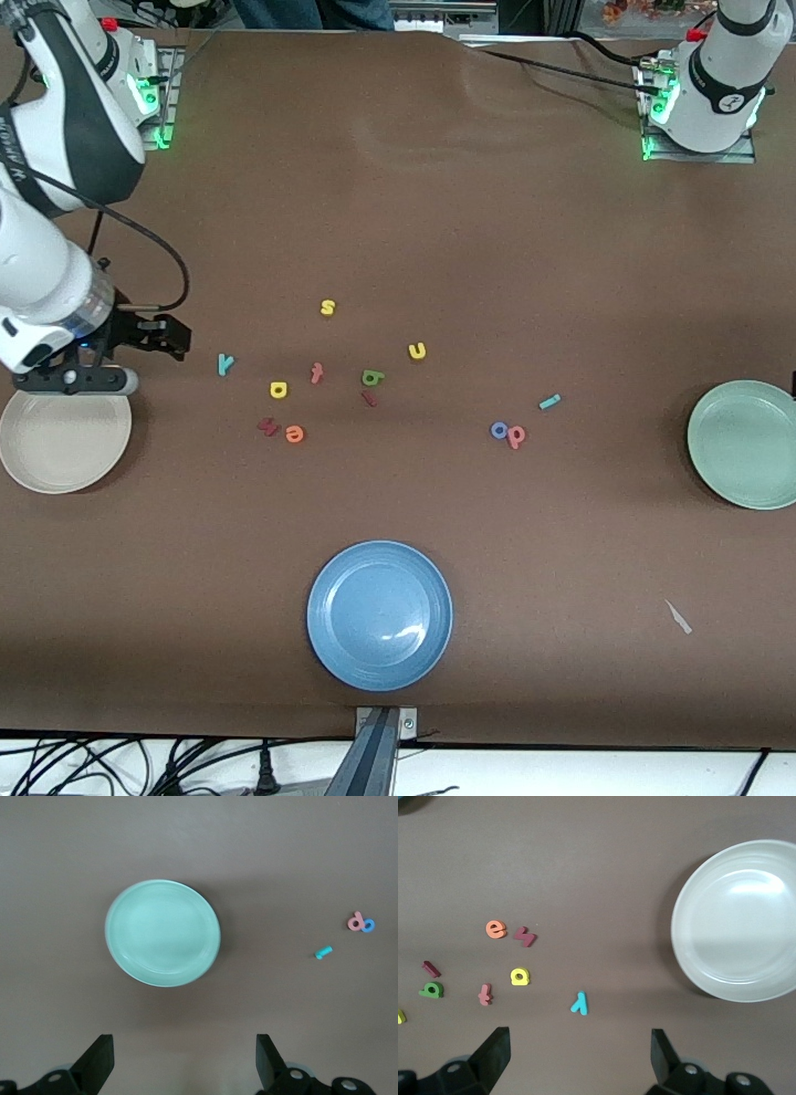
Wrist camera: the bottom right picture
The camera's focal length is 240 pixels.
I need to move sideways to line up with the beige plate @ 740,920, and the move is 20cm to the right.
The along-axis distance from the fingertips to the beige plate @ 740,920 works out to 16cm.
